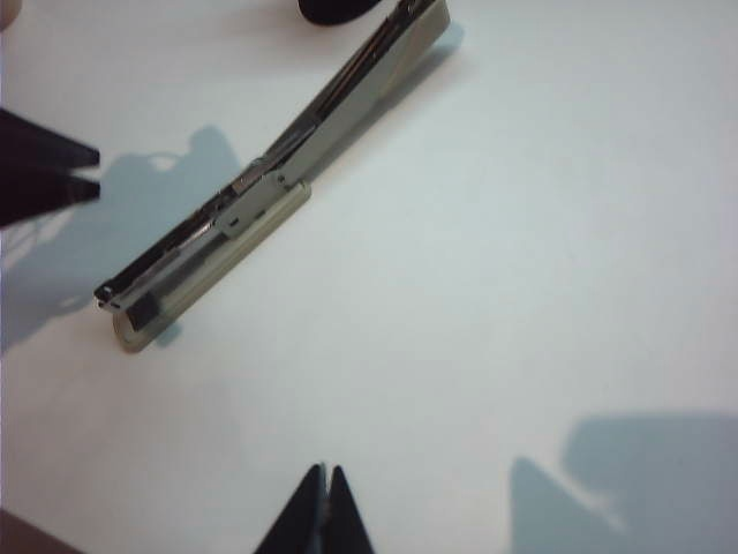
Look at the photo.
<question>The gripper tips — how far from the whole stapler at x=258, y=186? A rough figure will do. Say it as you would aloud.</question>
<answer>Twenty-six centimetres.</answer>
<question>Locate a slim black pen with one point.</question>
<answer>Not in frame.</answer>
